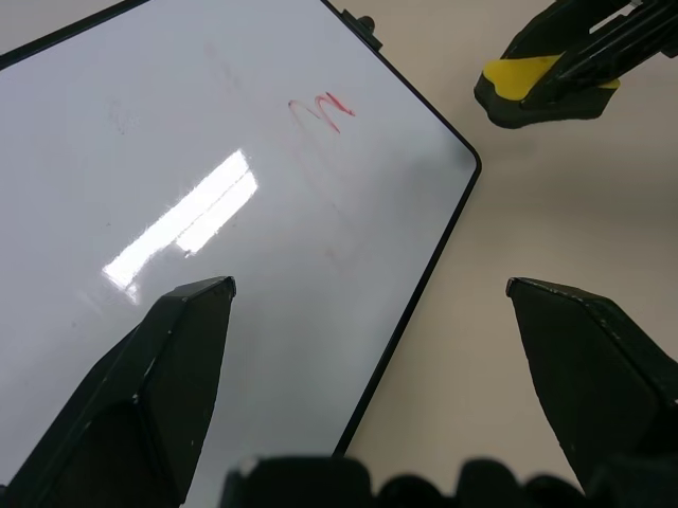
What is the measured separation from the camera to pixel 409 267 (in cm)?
21.3

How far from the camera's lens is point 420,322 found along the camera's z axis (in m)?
0.197

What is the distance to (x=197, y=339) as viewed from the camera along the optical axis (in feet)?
0.254

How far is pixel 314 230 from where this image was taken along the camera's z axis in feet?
0.642

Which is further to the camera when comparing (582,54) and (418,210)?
(418,210)

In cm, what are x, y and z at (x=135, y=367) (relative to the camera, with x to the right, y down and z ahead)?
(-3.0, 1.7, 6.2)

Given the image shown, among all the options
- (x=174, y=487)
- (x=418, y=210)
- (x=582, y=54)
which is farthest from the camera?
(x=418, y=210)

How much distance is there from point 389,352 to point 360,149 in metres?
0.109

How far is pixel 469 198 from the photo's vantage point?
0.239 metres

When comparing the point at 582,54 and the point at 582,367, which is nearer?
the point at 582,367

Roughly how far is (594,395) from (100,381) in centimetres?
7.9

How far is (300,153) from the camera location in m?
0.206

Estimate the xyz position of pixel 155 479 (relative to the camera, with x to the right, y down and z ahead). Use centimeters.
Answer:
(-2.9, 3.5, 6.5)

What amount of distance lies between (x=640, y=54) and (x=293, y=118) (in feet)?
0.494

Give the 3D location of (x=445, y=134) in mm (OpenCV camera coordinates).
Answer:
(66, -75, 259)

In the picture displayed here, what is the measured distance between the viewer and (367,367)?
180 mm

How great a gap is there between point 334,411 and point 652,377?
123mm

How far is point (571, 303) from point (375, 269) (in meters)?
0.129

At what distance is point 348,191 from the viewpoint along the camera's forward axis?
21.3 cm

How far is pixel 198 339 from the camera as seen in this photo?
0.078 meters

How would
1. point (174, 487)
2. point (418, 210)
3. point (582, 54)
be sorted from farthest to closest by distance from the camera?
point (418, 210) → point (582, 54) → point (174, 487)

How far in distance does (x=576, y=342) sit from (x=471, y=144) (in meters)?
0.203
